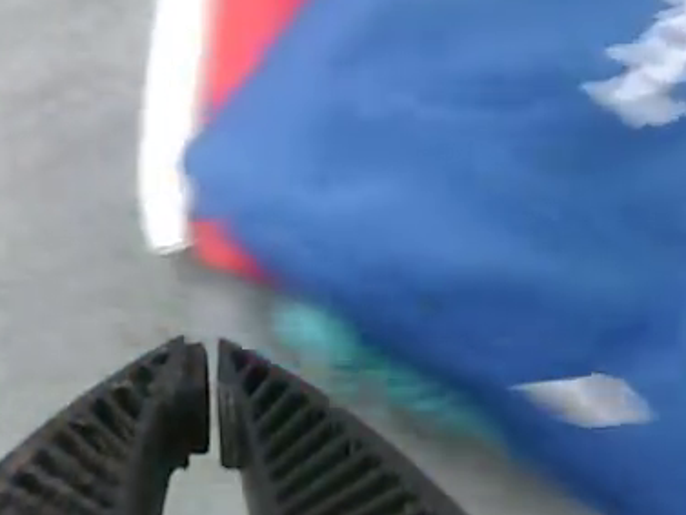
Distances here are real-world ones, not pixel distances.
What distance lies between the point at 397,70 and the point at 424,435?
0.120 meters

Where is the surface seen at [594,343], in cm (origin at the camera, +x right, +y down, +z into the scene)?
(6.4, 2.2, 22.2)

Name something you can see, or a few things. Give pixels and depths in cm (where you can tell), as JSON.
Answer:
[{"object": "teal shirt", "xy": [355, 353], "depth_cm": 23.8}, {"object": "red shirt", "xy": [282, 10]}]

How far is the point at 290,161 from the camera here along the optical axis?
0.713 ft

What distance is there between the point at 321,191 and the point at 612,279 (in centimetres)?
7.9

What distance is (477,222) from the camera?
21.7 cm

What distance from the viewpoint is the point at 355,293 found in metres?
0.219

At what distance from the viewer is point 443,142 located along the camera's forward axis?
0.220 m

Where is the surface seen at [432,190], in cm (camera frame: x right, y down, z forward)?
(2.3, -1.7, 21.7)

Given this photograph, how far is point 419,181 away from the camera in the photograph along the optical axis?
8.55 inches

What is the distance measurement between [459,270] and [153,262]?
10.0cm

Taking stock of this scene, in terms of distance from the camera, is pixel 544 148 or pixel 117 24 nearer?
pixel 544 148

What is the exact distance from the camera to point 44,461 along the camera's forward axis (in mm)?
100

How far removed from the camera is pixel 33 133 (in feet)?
0.857

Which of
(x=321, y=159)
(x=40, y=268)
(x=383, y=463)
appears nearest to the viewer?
(x=383, y=463)

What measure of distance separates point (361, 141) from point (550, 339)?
0.233ft

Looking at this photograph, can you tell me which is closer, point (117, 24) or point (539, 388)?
point (539, 388)

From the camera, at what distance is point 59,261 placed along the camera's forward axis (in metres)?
0.252
